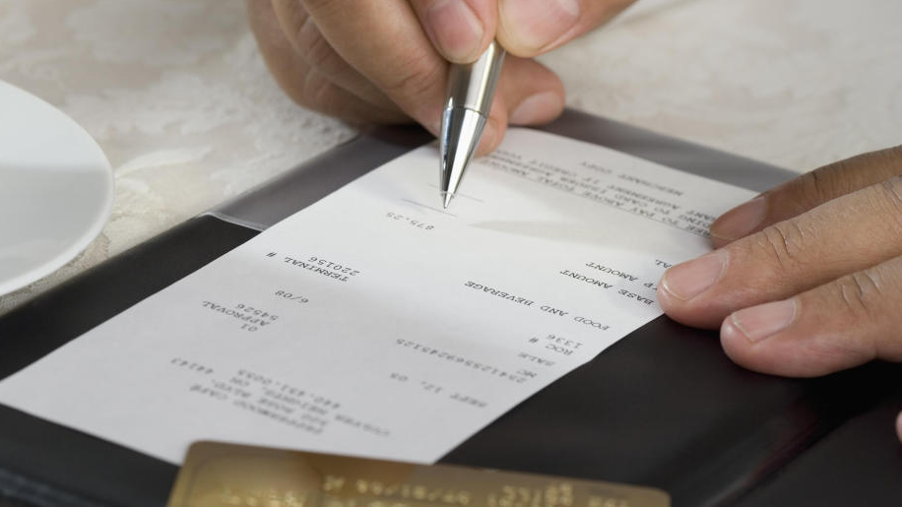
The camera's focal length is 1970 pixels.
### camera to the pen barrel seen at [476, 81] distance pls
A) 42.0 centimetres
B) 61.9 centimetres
A)

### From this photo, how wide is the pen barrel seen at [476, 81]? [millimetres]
11 millimetres

